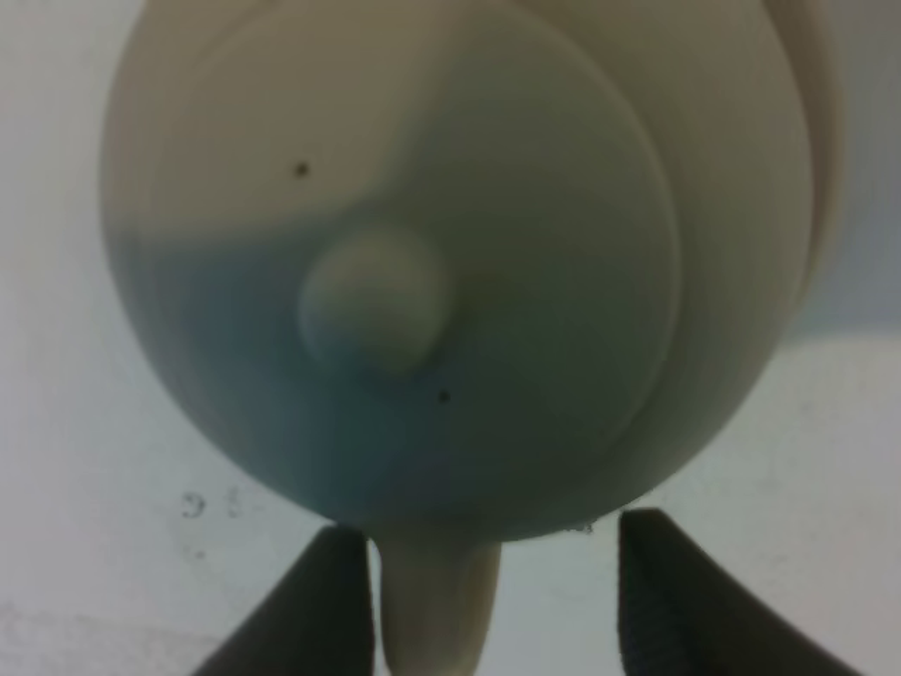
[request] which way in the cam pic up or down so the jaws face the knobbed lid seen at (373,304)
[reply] up
